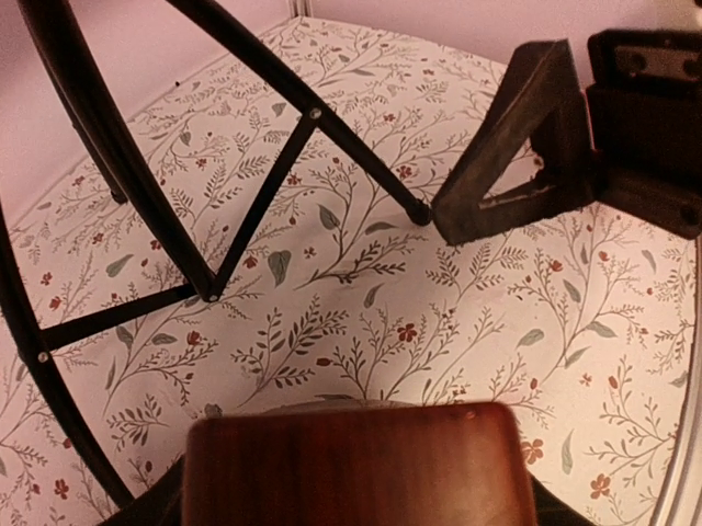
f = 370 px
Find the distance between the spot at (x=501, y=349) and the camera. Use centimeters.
About 24.9 centimeters.

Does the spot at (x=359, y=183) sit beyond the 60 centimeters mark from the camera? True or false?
False

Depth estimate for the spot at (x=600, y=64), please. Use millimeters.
Its depth is about 103 millimeters.

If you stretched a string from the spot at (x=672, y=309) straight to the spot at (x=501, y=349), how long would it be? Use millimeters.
That's roughly 186 millimeters.

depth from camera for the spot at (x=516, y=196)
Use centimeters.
Depth: 11.6 centimeters.

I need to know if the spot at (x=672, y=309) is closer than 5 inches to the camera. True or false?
False

